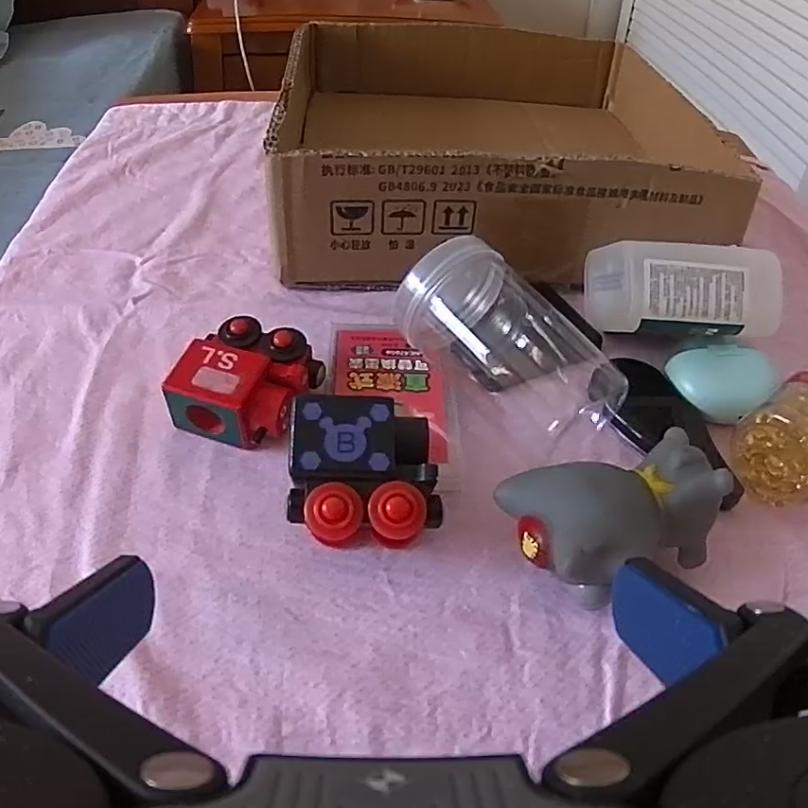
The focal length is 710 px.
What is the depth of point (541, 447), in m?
0.29
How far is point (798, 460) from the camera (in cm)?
24.8
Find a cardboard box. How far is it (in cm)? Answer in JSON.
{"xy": [610, 138], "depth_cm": 48.6}
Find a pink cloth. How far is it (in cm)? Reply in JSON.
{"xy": [38, 459], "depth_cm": 27.1}
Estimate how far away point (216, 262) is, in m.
0.37
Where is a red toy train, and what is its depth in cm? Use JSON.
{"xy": [232, 386], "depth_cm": 26.8}
